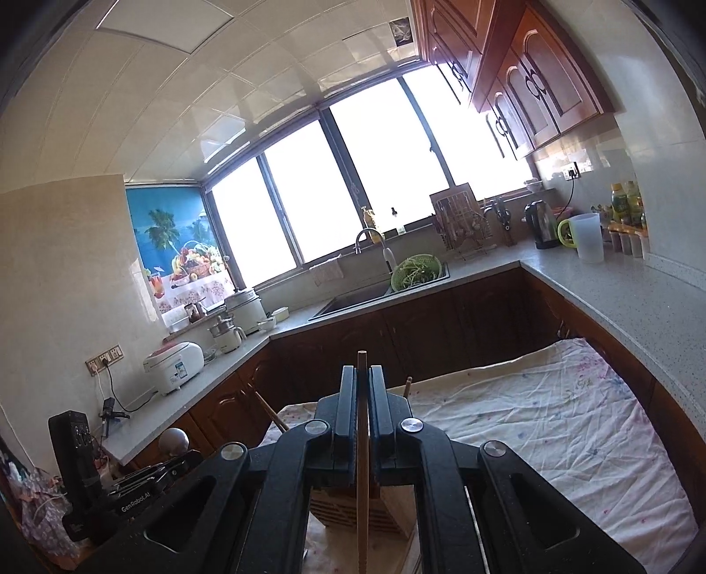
Next: the wooden utensil holder at (339, 511) or pixel (322, 266), which is closer to the camera? Reply in plain English.
Answer:
The wooden utensil holder at (339, 511) is in front.
Tell me: pixel (362, 310) or pixel (340, 190), which is nearer the camera? Reply in plain English.
Answer:
Pretty sure it's pixel (362, 310).
What's the distance from my viewpoint to pixel (186, 249), in centimetres? Reply in plain English.
Answer:
The camera is 187 centimeters from pixel (186, 249).
i need the depth for pixel (498, 301)
Report lengths in centimetres. Reply in plain English.
Answer:
Approximately 115 centimeters.
So how far is the wooden utensil holder at (339, 511) from pixel (362, 310), in centimetres? Reply in plain English.
Answer:
About 110 centimeters.
